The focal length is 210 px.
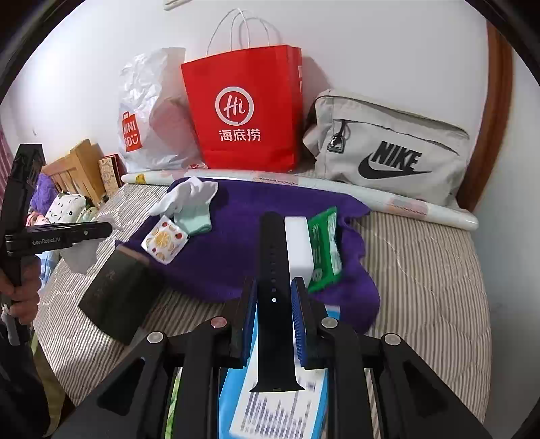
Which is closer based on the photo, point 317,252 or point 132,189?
point 317,252

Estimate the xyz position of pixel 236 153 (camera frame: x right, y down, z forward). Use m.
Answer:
(-0.083, -0.170, 0.435)

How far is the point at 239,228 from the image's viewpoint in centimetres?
33.7

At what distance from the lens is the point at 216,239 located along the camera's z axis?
12.68 inches

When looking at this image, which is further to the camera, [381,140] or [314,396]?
[381,140]

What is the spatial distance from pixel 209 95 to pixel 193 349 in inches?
17.22

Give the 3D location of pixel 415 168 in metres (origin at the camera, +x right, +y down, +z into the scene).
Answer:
(0.252, -0.109, 0.296)

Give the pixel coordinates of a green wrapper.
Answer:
(314, 250)

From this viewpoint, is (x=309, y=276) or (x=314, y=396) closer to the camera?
(x=314, y=396)

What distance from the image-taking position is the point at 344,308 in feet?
0.640

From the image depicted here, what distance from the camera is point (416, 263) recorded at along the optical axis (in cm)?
26.9

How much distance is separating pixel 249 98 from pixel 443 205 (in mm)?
436

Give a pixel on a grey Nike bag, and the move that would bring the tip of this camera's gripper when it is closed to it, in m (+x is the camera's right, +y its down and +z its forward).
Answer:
(388, 149), offset (0.198, -0.177, 0.173)

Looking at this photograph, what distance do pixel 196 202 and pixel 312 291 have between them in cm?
24.2

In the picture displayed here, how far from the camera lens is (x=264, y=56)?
10.71 inches

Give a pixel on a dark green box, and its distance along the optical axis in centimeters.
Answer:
(118, 297), 19.3 centimeters

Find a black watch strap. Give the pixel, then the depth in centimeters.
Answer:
(272,270), 11.8 centimeters

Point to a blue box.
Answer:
(280, 412)

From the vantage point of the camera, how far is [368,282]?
8.15 inches

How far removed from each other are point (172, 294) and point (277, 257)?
0.711 feet

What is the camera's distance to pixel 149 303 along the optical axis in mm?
240

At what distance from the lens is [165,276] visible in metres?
0.251
